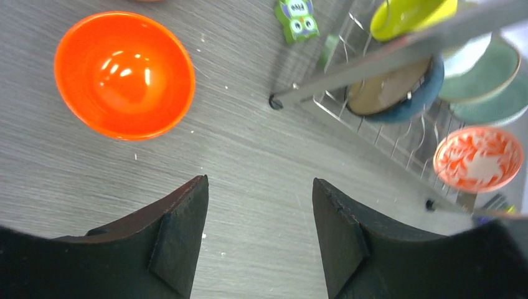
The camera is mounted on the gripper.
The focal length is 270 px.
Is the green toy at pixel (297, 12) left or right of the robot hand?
right
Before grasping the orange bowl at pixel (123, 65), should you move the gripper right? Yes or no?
no
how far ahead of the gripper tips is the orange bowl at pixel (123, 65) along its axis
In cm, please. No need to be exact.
14cm
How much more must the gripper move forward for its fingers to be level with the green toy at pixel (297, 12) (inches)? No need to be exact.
12in
